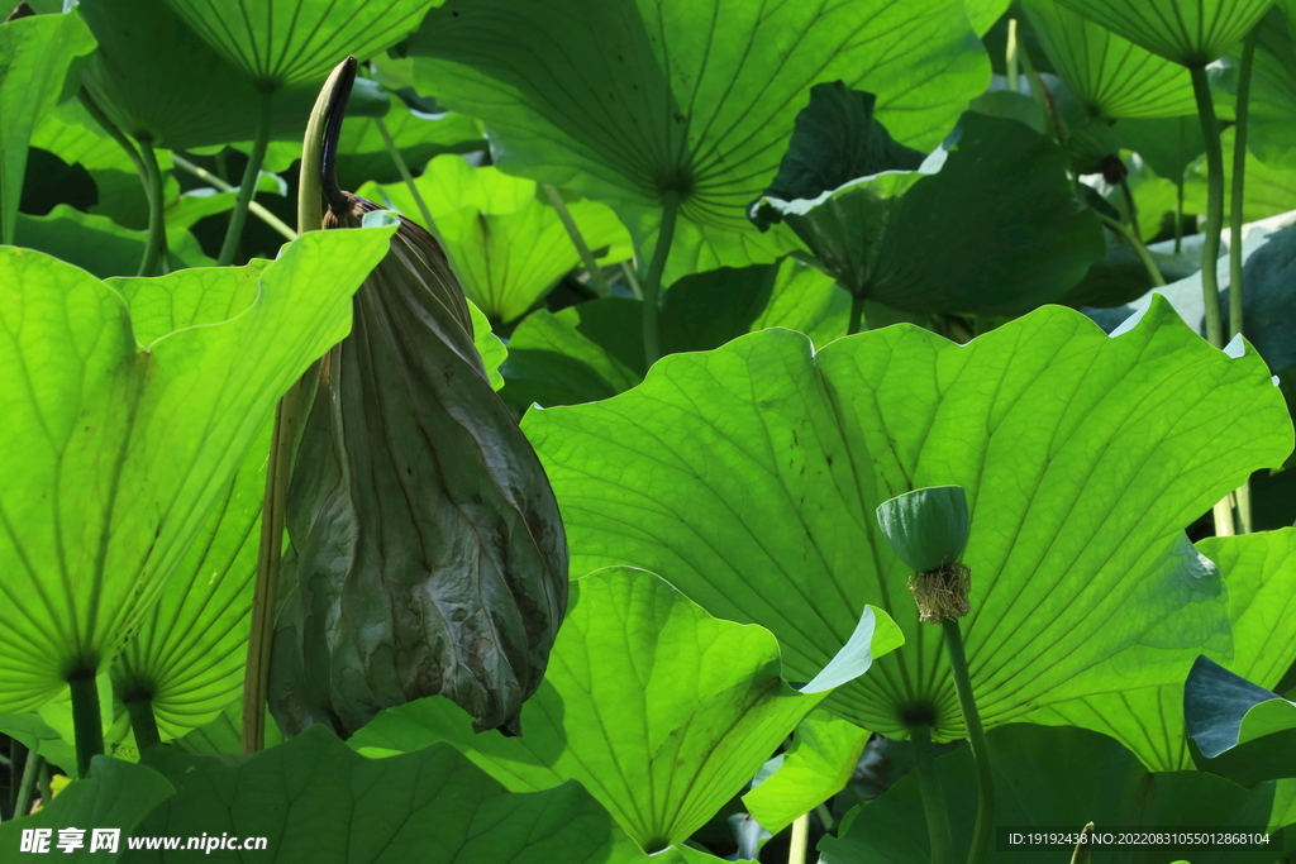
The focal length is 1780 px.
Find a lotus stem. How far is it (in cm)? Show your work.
Position in the image: (1237, 233)
Edges: (1240, 529), (1252, 28)
Apparent span = √((1252 - 1240)² + (529 - 28)²) = 501 px
Real span ≈ 46.1 cm
Distance from the camera = focal length × real span / apparent span = 1780 × 46.1 / 501 = 163.8 cm
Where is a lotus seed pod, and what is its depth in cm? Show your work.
Position in the image: (927, 526)
Edges: (882, 534), (967, 518)
Apparent span = √((967 - 882)² + (534 - 518)²) = 86 px
Real span ≈ 4.9 cm
Distance from the camera = focal length × real span / apparent span = 1780 × 4.9 / 86 = 101.4 cm
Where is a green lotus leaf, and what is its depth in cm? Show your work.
Position in the image: (643, 707)
Edges: (356, 746), (896, 645)
Apparent span = √((896 - 356)² + (746 - 645)²) = 549 px
Real span ≈ 35.1 cm
Distance from the camera = focal length × real span / apparent span = 1780 × 35.1 / 549 = 113.8 cm
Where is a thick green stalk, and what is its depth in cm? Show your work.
Position in the image: (286, 420)
Edges: (246, 752), (348, 57)
Apparent span = √((348 - 246)² + (752 - 57)²) = 702 px
Real span ≈ 38.4 cm
Distance from the camera = focal length × real span / apparent span = 1780 × 38.4 / 702 = 97.4 cm
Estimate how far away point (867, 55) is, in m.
1.719
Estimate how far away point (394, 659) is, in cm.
92.7
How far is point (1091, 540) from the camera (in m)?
1.206
